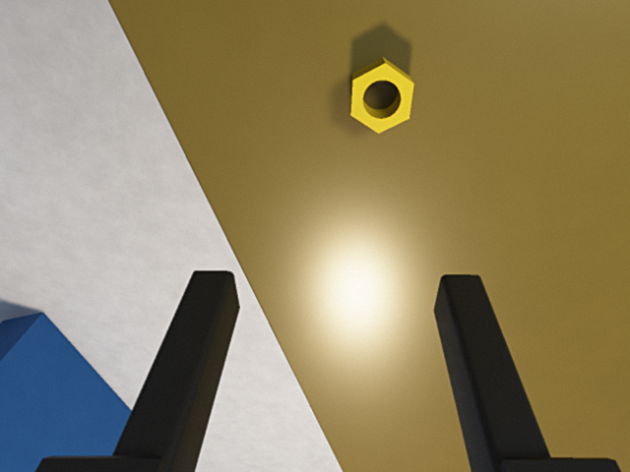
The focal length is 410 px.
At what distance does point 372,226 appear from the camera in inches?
13.39

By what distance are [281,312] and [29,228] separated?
4.094ft

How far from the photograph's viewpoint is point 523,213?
32.4 cm

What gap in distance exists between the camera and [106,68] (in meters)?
1.053

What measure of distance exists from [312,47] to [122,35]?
92.8 centimetres

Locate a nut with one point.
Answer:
(390, 112)

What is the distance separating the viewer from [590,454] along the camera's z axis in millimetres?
508

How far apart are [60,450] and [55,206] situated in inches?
32.62

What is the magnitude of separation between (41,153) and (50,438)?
3.048 feet

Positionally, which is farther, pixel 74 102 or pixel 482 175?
pixel 74 102

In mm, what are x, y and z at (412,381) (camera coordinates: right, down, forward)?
(108, 159, 445)

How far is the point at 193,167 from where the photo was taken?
0.322m

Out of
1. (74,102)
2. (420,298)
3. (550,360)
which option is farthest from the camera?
(74,102)

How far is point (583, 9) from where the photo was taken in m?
0.244

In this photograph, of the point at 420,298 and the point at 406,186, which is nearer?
the point at 406,186

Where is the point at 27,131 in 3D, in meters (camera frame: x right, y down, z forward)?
(-0.748, -0.274, 1.158)

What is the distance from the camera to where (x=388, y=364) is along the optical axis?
1.417ft

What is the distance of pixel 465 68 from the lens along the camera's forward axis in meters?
0.268
